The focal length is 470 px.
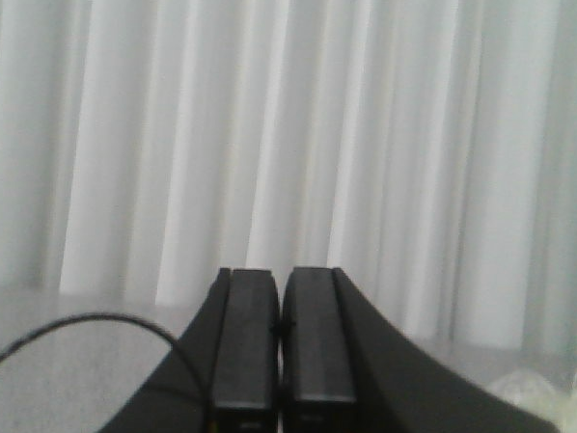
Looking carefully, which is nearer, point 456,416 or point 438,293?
point 456,416

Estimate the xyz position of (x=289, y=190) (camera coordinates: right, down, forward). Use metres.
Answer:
(0.002, -0.042, 0.756)

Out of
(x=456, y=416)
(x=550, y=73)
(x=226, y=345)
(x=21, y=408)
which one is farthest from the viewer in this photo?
(x=550, y=73)

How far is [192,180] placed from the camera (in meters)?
0.750

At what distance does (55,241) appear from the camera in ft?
2.541

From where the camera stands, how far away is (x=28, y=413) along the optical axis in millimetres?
385

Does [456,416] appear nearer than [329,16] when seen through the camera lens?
Yes

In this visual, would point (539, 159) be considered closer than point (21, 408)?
No

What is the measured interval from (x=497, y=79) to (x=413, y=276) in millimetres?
330

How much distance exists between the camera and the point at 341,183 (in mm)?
735

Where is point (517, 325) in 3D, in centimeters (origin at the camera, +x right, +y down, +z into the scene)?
(34.6, 16.4, 73.7)

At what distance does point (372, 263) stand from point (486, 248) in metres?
0.175

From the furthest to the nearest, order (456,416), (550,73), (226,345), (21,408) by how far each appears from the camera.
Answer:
(550,73) → (21,408) → (226,345) → (456,416)

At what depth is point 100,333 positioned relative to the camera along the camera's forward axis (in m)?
0.584

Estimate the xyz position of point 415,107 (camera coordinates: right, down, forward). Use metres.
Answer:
(0.198, -0.170, 0.736)

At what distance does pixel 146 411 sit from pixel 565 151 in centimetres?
81.8

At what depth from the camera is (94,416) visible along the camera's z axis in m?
0.391

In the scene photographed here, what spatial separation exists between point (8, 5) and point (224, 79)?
0.344 m

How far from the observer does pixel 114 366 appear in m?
0.492

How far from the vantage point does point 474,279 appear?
75.6 centimetres

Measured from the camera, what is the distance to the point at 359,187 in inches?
29.08

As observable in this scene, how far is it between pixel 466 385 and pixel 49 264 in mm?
825

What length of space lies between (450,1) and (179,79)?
430mm
